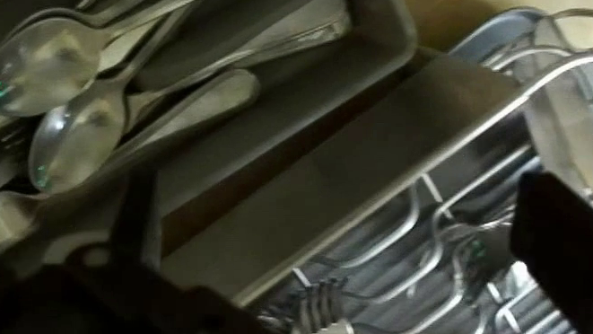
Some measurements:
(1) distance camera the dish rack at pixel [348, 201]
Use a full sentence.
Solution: The camera is separated from the dish rack at pixel [348, 201] by 0.302 m.
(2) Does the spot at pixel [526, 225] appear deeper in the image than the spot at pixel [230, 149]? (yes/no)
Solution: No
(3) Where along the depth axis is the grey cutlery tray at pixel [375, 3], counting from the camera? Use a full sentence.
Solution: The z-distance from the camera to the grey cutlery tray at pixel [375, 3] is 0.353 m.
